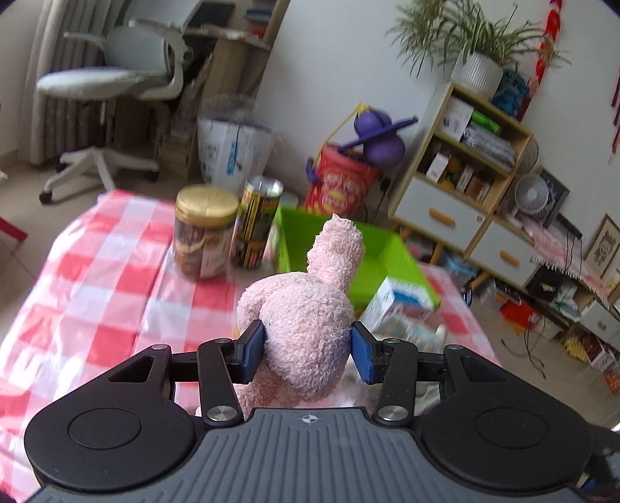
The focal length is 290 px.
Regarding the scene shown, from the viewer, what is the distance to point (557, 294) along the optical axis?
1.045 metres

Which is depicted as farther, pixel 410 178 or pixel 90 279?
pixel 410 178

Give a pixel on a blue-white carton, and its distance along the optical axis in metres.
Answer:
(403, 306), 0.319 metres

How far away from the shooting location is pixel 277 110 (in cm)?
127.2

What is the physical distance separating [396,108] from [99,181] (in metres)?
1.348

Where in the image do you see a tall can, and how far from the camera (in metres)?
[257,223], 0.390 metres

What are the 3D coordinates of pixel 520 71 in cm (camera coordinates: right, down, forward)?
(94.8, -85.5, 82.1)

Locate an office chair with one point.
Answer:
(116, 77)

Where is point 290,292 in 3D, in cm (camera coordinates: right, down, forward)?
(-0.9, 1.5, 14.1)

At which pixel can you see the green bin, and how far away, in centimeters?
(403, 253), 52.6 centimeters

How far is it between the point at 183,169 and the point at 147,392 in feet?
4.513

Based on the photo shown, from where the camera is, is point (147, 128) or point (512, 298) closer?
point (512, 298)

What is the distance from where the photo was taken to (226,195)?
37.3 cm

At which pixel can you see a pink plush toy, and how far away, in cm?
(306, 313), 13.1 cm

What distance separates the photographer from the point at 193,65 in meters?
0.940

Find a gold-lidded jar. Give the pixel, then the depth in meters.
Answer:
(203,232), 0.335 meters

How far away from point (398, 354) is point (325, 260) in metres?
0.102

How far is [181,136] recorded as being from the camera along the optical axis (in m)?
1.190

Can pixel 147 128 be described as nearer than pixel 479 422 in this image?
No

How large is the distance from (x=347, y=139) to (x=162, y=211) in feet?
3.137

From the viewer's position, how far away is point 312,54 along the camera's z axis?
1083 millimetres

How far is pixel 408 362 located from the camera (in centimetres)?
8.6

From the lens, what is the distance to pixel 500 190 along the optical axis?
3.174 ft
